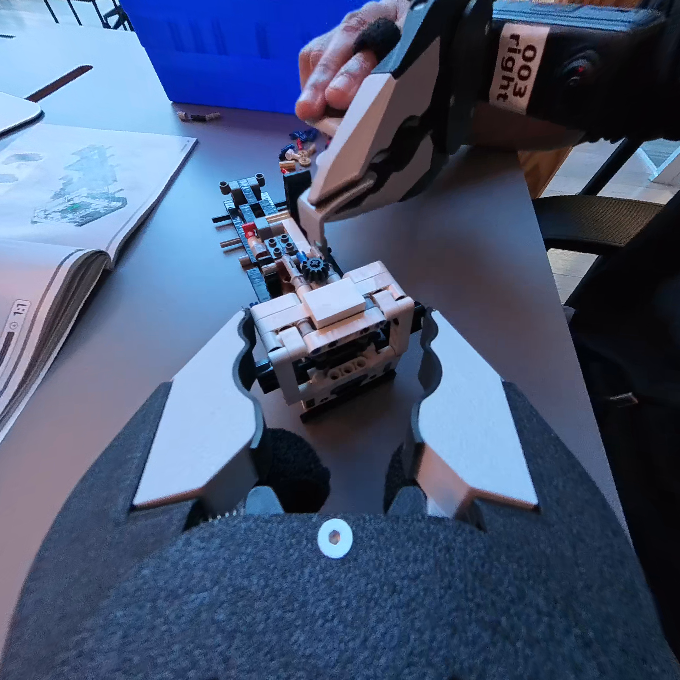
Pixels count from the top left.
What depth does the camera see the spot at pixel 364,23 at (mm)? Tell me briefly. Maybe 150 mm.
By how much does the camera's distance to the spot at pixel 145,87 exceed its distance to the spot at pixel 242,510 (mm)? Tell me briefly. It's 307 mm deeper.
Compute the depth of the spot at pixel 573,481 in camera coordinates. In mm, please. Tell me briefly. About 63 mm.
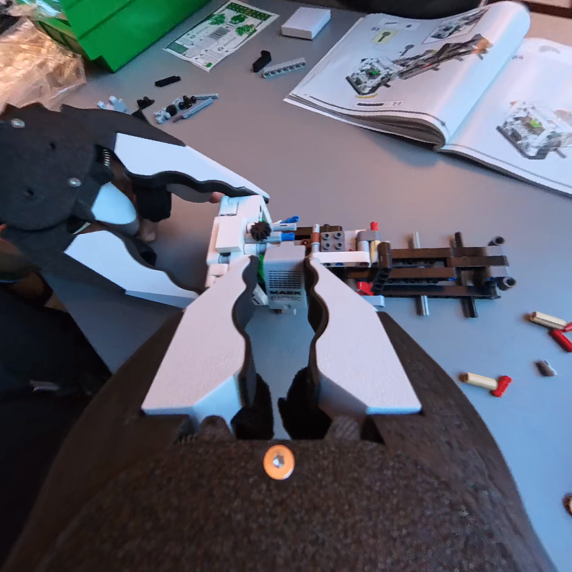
What depth does the camera see the spot at pixel 351,119 at (mm)? Tell me briefly. Maybe 278 mm.
By how much does the camera's distance to the spot at pixel 114,91 exceed its distance to the spot at pixel 248,146 (mm)? Tell me briefly. It's 84 mm deeper.
Compute the depth of the spot at pixel 455,566 in camera coordinates. In mm, please. Tell me briefly. About 38 mm.
